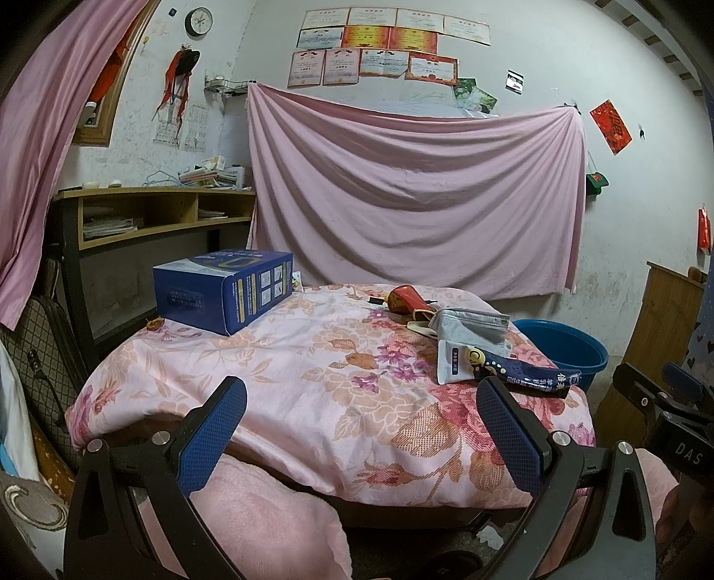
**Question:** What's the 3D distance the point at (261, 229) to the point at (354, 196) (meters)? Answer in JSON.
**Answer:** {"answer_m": 0.47}

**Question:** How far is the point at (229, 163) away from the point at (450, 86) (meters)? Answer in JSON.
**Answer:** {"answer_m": 1.25}

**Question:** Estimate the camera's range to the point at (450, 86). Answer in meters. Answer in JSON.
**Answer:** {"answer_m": 1.02}

